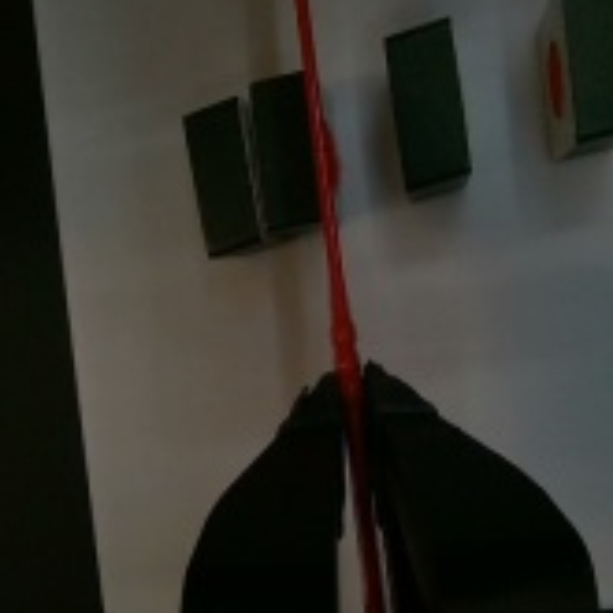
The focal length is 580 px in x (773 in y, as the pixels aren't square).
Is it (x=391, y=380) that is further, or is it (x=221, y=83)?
(x=221, y=83)

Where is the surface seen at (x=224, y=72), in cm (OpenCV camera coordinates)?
(-3.1, -6.8, 22.9)

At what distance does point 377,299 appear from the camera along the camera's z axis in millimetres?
219

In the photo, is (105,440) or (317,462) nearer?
(317,462)

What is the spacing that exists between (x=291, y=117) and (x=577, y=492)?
142 mm

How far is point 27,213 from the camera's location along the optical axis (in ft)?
0.825

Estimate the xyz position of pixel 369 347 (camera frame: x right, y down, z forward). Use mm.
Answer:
(24, 12, 220)

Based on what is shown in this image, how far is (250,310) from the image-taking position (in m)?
0.230

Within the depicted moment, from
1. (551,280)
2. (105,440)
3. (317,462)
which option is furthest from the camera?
(105,440)

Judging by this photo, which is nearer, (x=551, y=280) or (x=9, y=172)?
(x=551, y=280)

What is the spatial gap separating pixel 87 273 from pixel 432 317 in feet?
0.465

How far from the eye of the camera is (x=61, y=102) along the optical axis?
245 mm

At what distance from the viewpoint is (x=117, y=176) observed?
24.1cm

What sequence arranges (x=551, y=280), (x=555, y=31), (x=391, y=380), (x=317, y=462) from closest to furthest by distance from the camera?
(x=317, y=462), (x=391, y=380), (x=555, y=31), (x=551, y=280)

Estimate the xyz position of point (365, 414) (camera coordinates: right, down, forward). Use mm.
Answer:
(12, 16, 117)

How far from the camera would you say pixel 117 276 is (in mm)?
242

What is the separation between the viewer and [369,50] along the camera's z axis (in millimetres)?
217

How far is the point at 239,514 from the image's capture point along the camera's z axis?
0.083 meters

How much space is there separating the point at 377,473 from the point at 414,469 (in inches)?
0.78

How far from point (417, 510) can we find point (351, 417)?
0.136 ft

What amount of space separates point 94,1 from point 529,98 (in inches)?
6.78

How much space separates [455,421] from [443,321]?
0.028m

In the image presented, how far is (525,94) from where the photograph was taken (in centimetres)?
20.5
